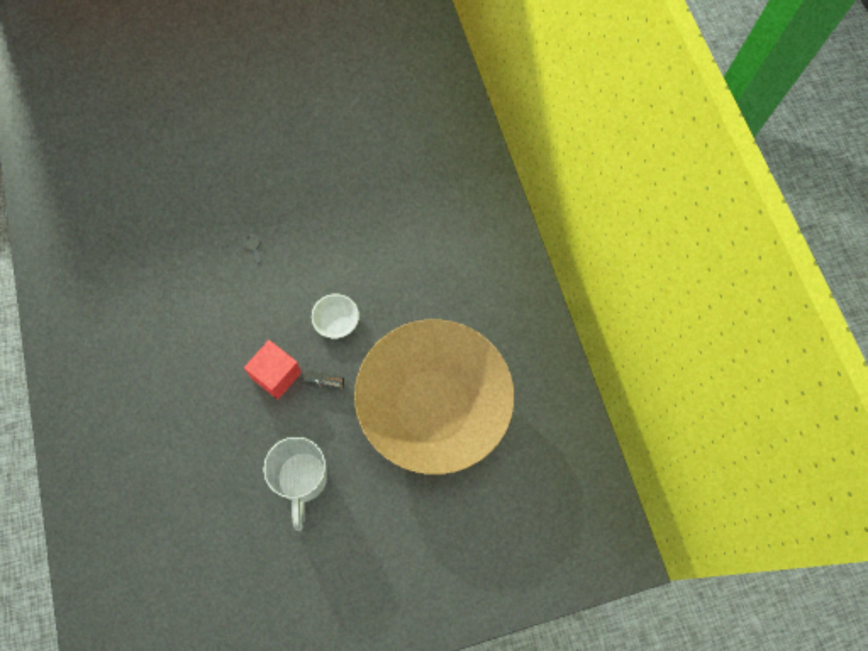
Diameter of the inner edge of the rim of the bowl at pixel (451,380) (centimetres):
21
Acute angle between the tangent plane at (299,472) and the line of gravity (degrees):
90
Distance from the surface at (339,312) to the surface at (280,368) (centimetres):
14
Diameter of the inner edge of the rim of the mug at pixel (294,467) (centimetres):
8
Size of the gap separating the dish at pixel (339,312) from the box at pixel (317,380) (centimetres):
5
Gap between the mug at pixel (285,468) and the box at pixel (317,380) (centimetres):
10
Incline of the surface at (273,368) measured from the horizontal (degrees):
1
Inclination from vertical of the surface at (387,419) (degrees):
45
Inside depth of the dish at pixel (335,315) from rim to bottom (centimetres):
2
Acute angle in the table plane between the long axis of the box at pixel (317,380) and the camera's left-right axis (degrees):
11
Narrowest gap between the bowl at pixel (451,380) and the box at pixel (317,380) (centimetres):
5
